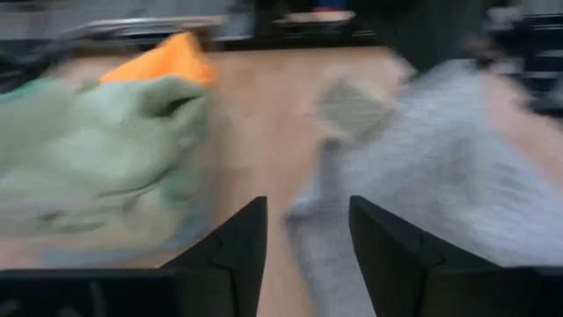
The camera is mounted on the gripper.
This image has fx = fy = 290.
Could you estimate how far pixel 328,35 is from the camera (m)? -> 0.485m
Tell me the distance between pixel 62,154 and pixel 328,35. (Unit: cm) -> 42.4cm
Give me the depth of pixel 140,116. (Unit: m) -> 0.201m
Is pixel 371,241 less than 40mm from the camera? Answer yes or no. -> no
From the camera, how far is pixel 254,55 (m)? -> 0.482m
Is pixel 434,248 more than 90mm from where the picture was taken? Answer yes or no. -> no
